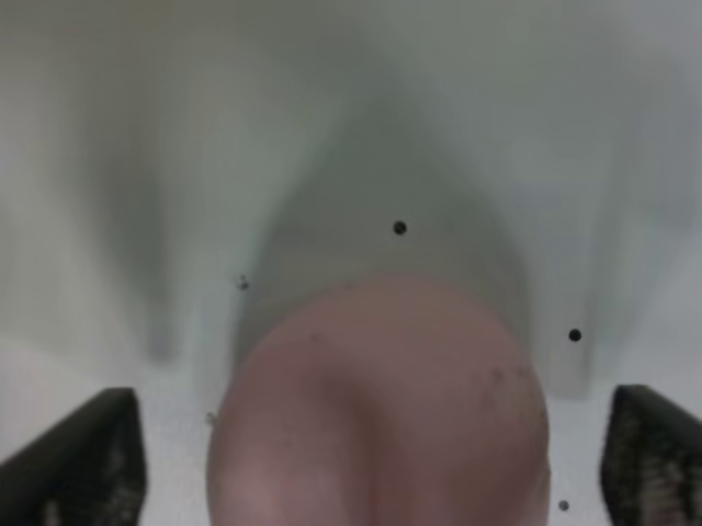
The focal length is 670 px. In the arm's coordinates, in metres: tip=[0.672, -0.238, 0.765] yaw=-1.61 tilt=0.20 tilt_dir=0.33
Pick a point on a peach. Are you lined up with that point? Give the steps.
Peach: pixel (378, 406)
Going straight down, the gripper lands at: (367, 430)
Offset right in the image ≈ 0.003 m
Offset up in the image ≈ 0.009 m
Image right, in the arm's axes = (cos(yaw), sin(yaw)) = (cos(-1.61), sin(-1.61)) = (-0.039, -0.999)
Image up, in the arm's axes = (-sin(yaw), cos(yaw)) = (0.999, -0.039)
Move = offset right * image right + offset up * image up = 0.003 * (-0.039, -0.999) + 0.009 * (0.999, -0.039) = (0.009, -0.003) m
Target = tip + move = (0.672, -0.238) + (0.009, -0.003) = (0.681, -0.241) m
Distance to move = sqrt(0.009^2 + (-0.003)^2) = 0.009 m
Lined up (within 0.02 m)? 0.009 < 0.02, so yes
